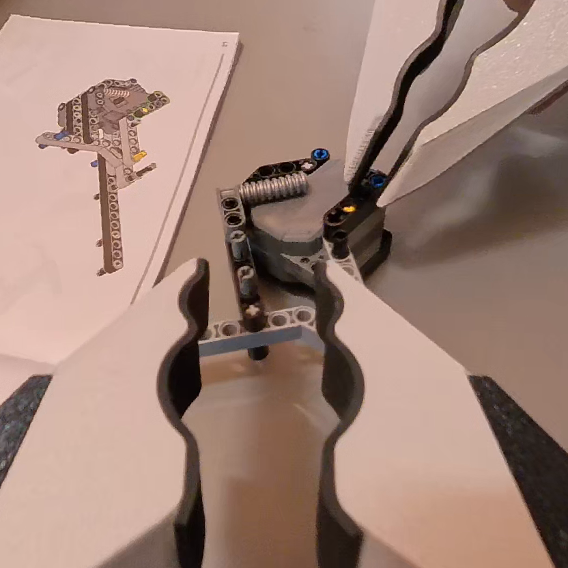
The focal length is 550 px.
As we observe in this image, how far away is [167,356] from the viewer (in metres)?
0.098

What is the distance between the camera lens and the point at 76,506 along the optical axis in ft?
0.226

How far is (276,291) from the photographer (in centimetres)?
20.5

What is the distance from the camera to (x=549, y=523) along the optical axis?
0.228 feet

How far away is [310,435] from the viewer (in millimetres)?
186
